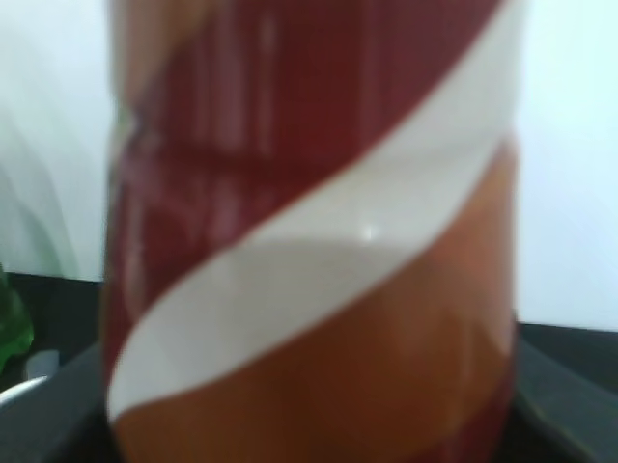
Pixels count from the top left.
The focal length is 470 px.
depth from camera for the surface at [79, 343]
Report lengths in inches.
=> 11.3 in
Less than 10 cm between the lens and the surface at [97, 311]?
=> no
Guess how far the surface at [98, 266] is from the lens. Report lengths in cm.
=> 35.6 cm
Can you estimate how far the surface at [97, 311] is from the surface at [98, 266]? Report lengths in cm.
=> 5.7 cm
